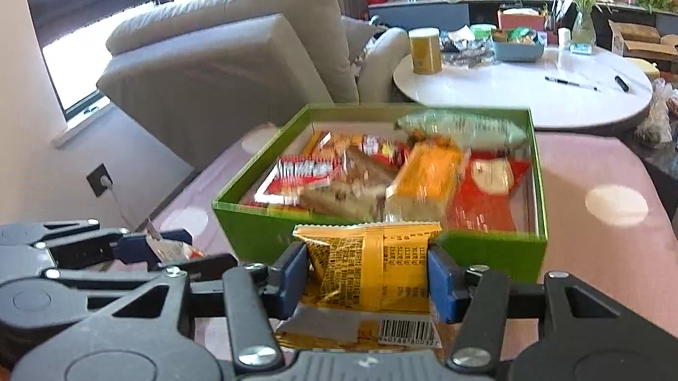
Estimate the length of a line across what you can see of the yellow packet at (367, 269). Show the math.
Actual size ≈ 3.2 cm
Edge pixels: (367, 224), (367, 311)
Apparent size = 311 − 224 = 87 px
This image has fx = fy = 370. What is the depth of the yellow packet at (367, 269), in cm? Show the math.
Depth = focal length × actual size / apparent size = 370 × 3.2 / 87 = 13.6 cm
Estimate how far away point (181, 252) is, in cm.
16.8
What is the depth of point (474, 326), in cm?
6.6
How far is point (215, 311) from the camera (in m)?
0.086
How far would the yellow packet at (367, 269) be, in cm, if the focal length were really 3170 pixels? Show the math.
Depth = focal length × actual size / apparent size = 3170 × 3.2 / 87 = 116.6 cm
